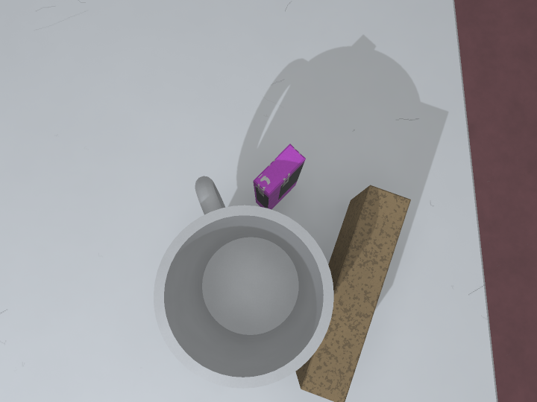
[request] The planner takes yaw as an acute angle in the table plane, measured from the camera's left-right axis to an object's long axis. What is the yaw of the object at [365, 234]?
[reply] 70°.
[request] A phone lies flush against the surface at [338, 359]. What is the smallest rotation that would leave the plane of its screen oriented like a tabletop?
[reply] 0°.
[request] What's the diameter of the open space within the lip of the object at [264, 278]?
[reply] 7cm.
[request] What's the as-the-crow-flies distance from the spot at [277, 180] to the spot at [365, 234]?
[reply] 6cm.
